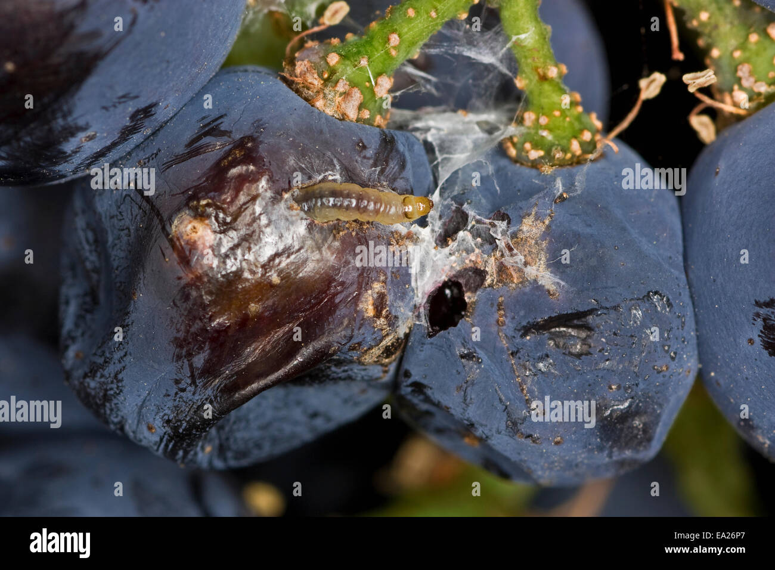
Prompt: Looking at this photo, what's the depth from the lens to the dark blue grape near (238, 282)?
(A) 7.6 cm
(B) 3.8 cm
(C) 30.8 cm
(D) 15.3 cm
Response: (B)

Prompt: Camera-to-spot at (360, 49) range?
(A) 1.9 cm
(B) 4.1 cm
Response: (B)

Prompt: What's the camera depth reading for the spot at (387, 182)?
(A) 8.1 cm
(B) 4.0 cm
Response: (B)

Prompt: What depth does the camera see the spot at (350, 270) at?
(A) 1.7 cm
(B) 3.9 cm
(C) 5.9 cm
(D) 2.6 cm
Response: (B)

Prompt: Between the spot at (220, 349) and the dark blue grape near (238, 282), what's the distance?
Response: 0.3 cm

